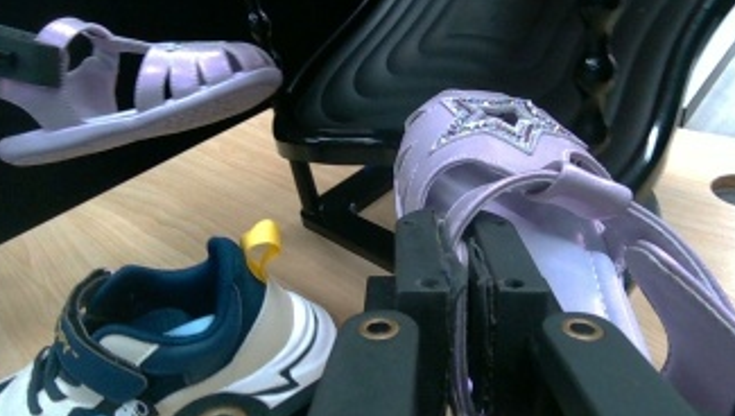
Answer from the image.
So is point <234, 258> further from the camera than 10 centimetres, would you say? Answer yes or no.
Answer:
Yes.
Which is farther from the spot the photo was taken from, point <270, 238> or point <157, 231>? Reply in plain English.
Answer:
Point <157, 231> sits farther back.
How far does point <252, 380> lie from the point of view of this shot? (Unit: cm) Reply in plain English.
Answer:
About 27.7 centimetres.
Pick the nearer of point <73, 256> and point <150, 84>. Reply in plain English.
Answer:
Point <150, 84>, I think.
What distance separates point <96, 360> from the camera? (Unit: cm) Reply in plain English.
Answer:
Looks like 24.4 centimetres.
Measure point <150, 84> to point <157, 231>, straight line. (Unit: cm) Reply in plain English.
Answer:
Close to 22.3 centimetres.
